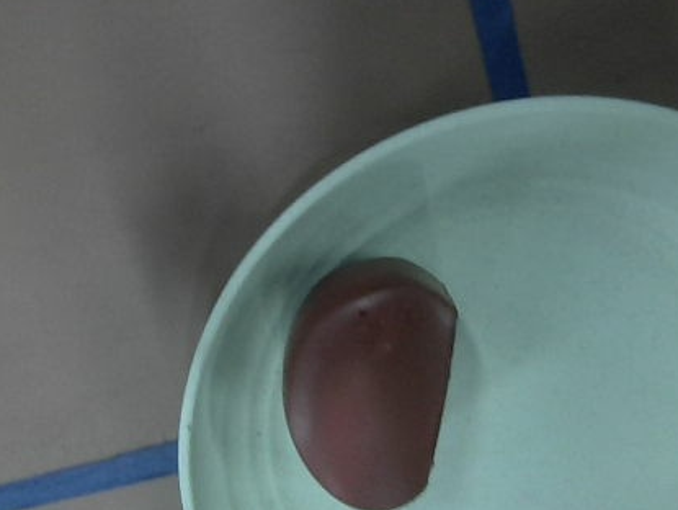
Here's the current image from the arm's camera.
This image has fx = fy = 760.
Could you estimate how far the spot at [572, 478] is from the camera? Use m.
0.229 m

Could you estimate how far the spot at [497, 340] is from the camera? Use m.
0.219 m

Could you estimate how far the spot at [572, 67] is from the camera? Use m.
0.205 m

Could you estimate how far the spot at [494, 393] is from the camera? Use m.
0.223 m

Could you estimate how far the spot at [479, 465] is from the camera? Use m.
0.229 m

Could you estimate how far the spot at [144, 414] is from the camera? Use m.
0.228 m

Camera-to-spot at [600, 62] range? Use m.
0.204 m

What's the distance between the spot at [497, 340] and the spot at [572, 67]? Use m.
0.078 m

